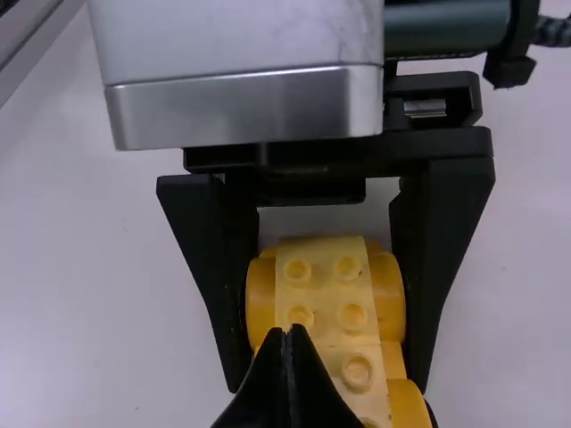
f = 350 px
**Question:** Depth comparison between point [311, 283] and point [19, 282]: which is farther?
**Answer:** Point [19, 282].

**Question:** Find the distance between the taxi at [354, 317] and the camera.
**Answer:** Approx. 105 millimetres.

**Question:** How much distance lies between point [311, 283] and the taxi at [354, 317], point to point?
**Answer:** Approx. 17 millimetres.

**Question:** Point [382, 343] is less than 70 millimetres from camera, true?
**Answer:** Nope.

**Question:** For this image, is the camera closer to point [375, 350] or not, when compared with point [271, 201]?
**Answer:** Yep.

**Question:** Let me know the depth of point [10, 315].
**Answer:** Approx. 162 millimetres.

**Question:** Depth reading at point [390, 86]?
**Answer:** Approx. 104 millimetres.

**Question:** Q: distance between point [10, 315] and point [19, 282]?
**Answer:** Approx. 17 millimetres.

